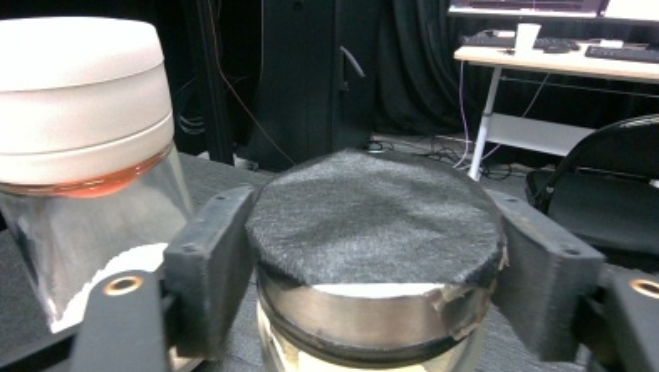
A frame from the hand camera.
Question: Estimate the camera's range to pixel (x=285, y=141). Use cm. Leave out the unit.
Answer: 178.8

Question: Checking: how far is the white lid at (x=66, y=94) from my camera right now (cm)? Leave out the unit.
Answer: 8.9

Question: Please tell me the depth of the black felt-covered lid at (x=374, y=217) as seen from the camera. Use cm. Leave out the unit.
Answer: 6.4

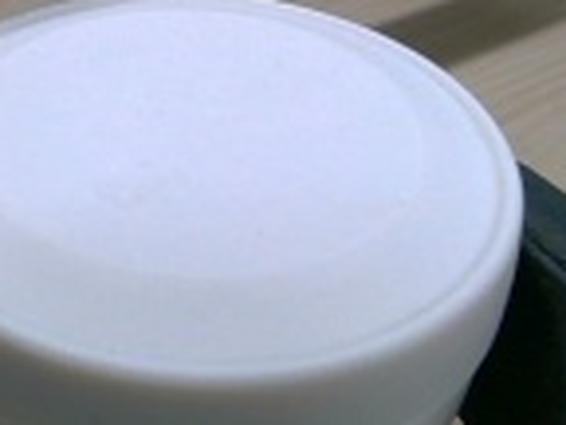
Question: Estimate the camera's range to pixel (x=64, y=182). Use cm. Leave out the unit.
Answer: 6.1

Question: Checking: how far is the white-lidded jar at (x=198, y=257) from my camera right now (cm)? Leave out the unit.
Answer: 5.7

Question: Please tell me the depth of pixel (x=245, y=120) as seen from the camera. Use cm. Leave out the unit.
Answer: 6.9

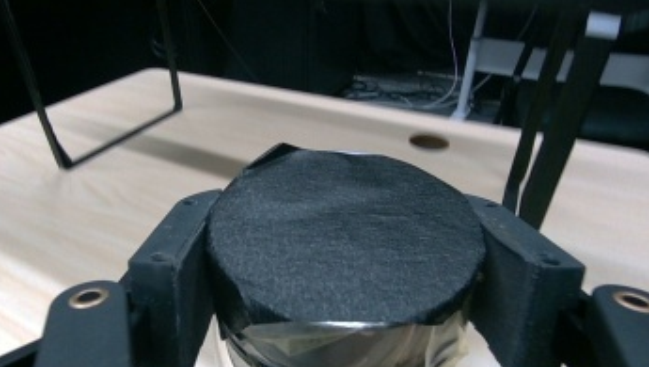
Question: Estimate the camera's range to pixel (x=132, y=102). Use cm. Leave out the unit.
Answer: 62.2

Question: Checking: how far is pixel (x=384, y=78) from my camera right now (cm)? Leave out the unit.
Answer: 247.1

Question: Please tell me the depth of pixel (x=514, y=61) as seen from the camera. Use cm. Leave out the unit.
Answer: 190.5

